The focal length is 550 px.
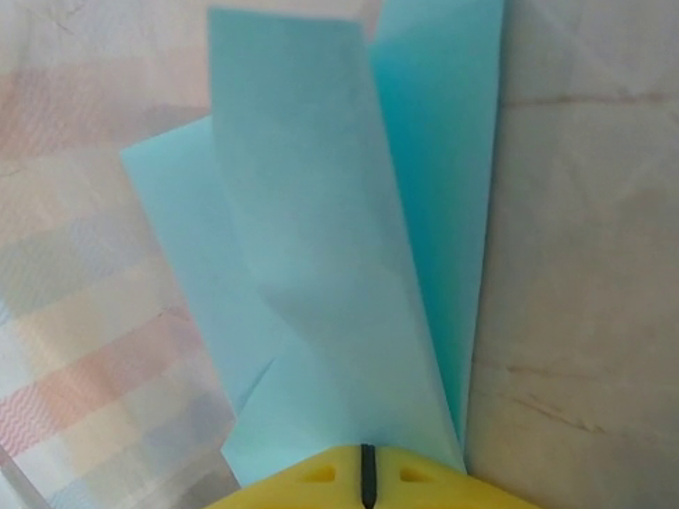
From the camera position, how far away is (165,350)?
0.464ft

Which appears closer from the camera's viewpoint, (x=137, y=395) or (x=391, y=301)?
(x=391, y=301)

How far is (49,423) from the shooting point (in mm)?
310

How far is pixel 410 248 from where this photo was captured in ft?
0.22

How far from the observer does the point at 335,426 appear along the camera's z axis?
9.1 cm

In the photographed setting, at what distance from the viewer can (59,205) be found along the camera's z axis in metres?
0.15

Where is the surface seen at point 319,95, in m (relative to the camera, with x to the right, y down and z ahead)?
(-0.002, -0.018, 0.063)

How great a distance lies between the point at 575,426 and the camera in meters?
0.06

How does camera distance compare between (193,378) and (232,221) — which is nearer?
(232,221)

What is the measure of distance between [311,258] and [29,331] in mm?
215

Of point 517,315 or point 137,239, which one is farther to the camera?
point 137,239

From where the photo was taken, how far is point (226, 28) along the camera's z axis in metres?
0.07

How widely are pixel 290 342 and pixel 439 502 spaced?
0.04 meters

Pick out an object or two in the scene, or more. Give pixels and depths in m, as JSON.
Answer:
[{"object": "creased paper", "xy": [342, 254], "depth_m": 0.072}]

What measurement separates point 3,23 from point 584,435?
5.69 inches

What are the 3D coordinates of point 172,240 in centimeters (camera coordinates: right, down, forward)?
(-3.1, -0.3, 10.4)

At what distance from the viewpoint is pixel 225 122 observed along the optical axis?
75mm

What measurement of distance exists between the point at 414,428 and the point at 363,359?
0.01 m
